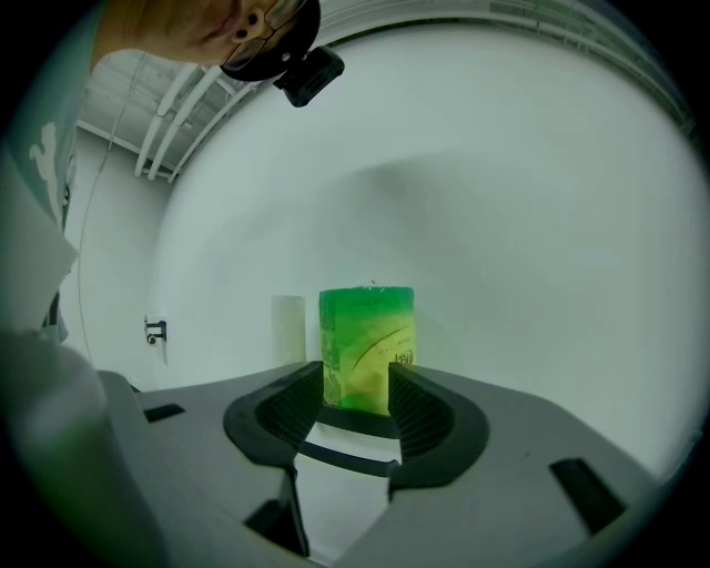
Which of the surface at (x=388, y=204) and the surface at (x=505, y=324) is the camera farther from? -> the surface at (x=388, y=204)
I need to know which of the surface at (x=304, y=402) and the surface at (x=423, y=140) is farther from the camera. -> the surface at (x=423, y=140)
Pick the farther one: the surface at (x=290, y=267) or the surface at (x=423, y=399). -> the surface at (x=290, y=267)
